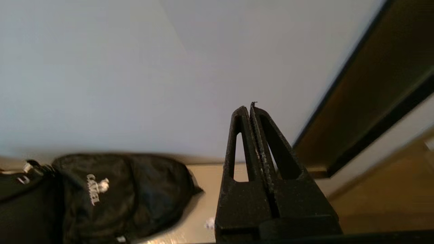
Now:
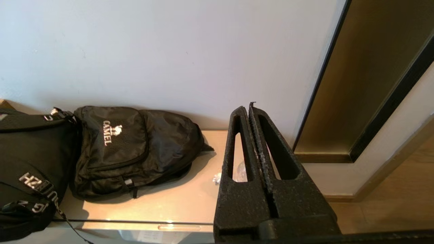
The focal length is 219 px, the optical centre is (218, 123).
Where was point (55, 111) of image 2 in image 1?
[30, 166]
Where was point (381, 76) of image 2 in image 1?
[360, 117]
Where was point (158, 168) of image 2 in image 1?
[150, 220]
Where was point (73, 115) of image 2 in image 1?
[51, 169]
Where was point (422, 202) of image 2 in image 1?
[385, 193]
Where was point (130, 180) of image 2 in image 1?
[122, 237]
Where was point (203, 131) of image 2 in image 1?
[190, 167]
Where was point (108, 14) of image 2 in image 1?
[85, 83]
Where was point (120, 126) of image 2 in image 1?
[106, 181]
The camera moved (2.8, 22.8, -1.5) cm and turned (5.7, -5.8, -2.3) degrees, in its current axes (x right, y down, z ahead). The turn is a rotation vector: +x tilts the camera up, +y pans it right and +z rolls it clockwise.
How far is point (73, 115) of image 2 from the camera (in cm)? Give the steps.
In image 1: (51, 169)
Lens distortion: small
Corrected for the turn = (51, 169) rotated by (-5.7, 5.8, 2.3) degrees = (78, 182)
Parallax in y = 182 - 115 = 67 px
Pixels from centre = 182 - 123 = 59 px
Depth = (focal length * move down - pixels from centre * move ahead) / parallax = (219 * 22.8 - 59 * (-1.5)) / 67 = (4993.2 - (-88.5)) / 67 = 5081.7 / 67 = 75.8 cm
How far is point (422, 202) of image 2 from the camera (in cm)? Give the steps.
In image 1: (385, 193)
Lens distortion: small
Corrected for the turn = (385, 193) rotated by (-5.7, 5.8, 2.3) degrees = (428, 234)
Parallax in y = 234 - 202 = 32 px
Pixels from centre = 234 - 123 = 111 px
Depth = (focal length * move down - pixels from centre * move ahead) / parallax = (219 * 22.8 - 111 * (-1.5)) / 32 = (4993.2 - (-166.5)) / 32 = 5159.7 / 32 = 161.2 cm
